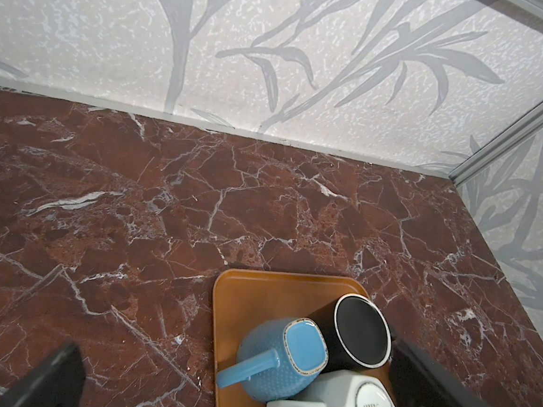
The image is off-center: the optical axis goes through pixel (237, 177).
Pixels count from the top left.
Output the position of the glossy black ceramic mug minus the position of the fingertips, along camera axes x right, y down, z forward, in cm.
(13.9, 11.0, 29.4)
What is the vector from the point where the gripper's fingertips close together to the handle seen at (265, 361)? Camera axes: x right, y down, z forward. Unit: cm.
(3.1, 12.8, 23.8)
